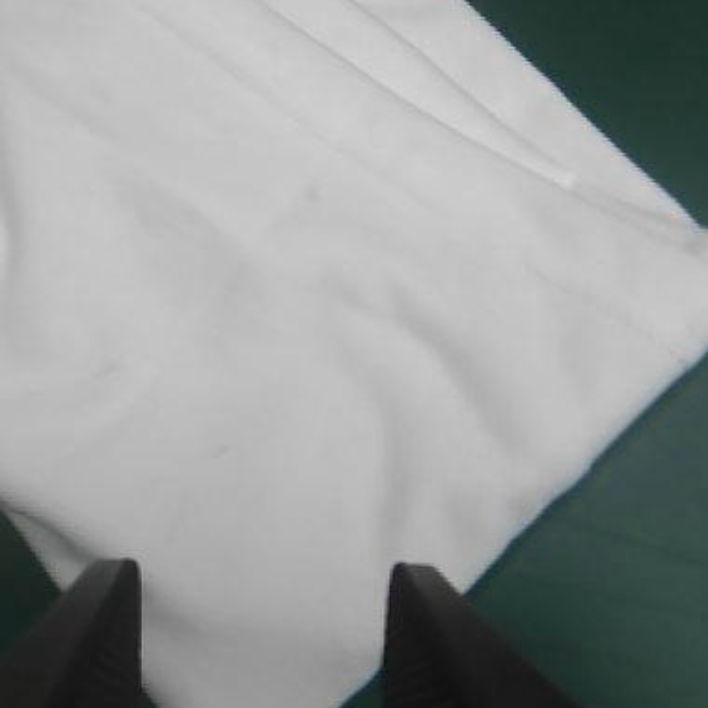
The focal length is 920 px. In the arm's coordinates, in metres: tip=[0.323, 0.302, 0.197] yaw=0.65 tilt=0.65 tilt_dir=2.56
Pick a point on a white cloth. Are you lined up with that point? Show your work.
White cloth: pixel (267, 287)
Where the gripper would land if it went straight down: (349, 625)
Error right in the picture: about -0.017 m
Error up in the picture: about 0.076 m
Picture right, in the arm's axes = (cos(yaw), sin(yaw)) = (cos(0.65), sin(0.65)) = (0.796, 0.605)
Picture up, in the arm's axes = (-sin(yaw), cos(yaw)) = (-0.605, 0.796)
Move = error right * picture right + error up * picture up = -0.017 * (0.796, 0.605) + 0.076 * (-0.605, 0.796) = (-0.060, 0.050) m
New position = tip + move = (0.323, 0.302) + (-0.060, 0.050) = (0.263, 0.352) m
Distance to move = sqrt((-0.060)^2 + 0.050^2) = 0.078 m
Lined up (within 0.02 m)? 0.078 >= 0.02, so no
